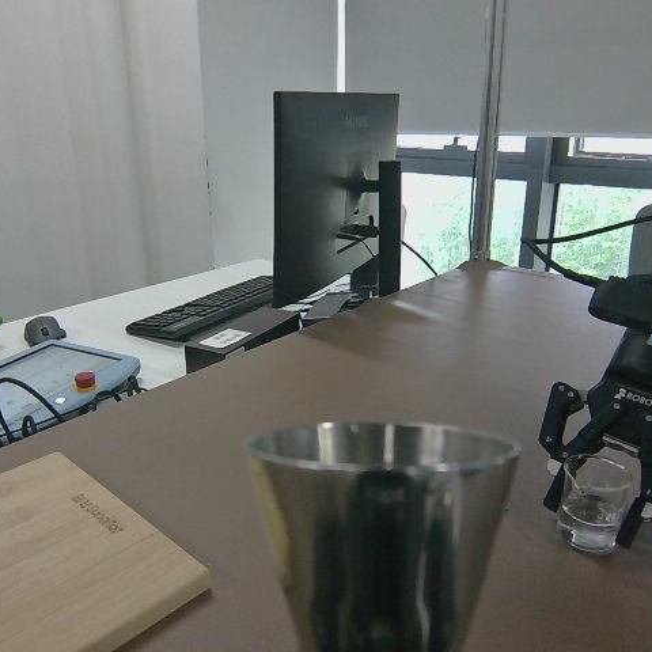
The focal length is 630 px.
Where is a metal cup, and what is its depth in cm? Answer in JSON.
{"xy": [381, 512], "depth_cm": 16.2}
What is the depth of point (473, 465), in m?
0.183
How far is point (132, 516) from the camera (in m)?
0.506
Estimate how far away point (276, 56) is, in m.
2.448
